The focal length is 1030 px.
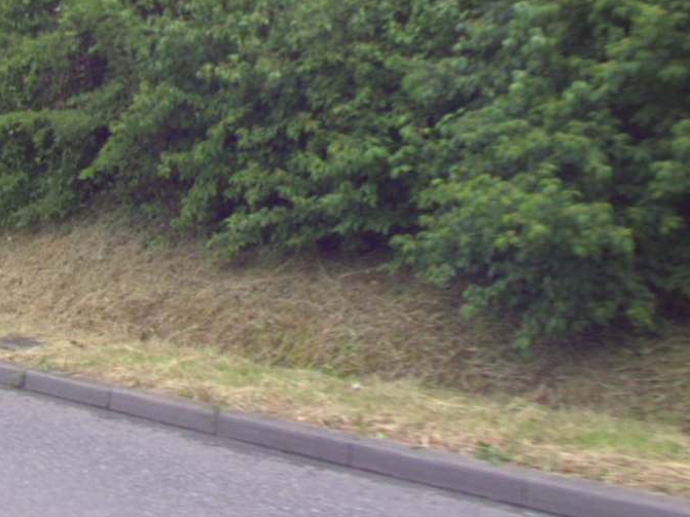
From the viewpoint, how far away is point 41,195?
38.6 ft

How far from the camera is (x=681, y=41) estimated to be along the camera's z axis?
240 inches

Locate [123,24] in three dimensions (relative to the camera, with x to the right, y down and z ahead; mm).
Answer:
(-2228, -2288, 10004)

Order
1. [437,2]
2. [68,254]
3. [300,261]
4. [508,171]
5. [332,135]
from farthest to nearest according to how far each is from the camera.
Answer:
[68,254] > [300,261] > [332,135] > [437,2] > [508,171]

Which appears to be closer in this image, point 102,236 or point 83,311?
point 83,311

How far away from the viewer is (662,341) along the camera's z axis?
662cm

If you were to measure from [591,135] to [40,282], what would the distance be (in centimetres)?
635

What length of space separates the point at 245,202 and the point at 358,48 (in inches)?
109

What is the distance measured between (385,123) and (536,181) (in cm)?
178

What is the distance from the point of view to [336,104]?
799cm

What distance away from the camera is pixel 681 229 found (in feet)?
20.1

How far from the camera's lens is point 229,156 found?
29.7 ft

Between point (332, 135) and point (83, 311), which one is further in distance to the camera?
point (83, 311)

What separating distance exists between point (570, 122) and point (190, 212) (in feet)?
16.0

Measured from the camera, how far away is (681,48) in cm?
606

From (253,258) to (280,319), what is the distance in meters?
1.05

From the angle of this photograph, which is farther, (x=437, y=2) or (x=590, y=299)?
(x=437, y=2)

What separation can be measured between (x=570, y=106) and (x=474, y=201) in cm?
132

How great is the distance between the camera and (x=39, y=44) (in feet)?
33.1

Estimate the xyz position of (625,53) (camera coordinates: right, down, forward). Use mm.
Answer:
(1689, -1221, 6433)

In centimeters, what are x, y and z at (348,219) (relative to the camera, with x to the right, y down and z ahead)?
(1, -31, 854)

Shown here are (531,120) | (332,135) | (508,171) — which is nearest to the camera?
(531,120)

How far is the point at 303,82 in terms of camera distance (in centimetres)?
836
